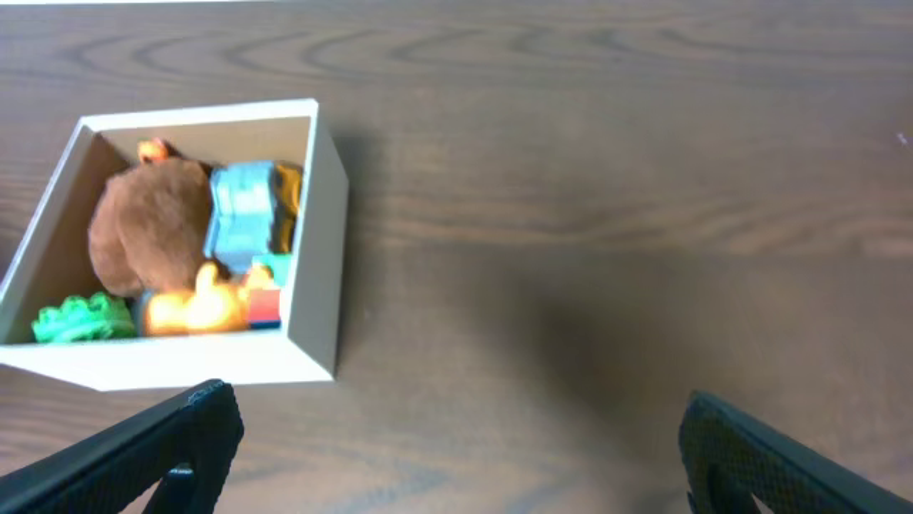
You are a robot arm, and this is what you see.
Query: Ignoring left-right and up-down, how far ahead of the fingers along the approach axis is the brown plush (centimeters)?
Result: 22.5
Query: How much more forward travel do the fingers need to be level with the box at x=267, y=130 (centimeters)?
Result: 29.0
Query: Should the hand be moved left or right to match up with the box?
Result: left
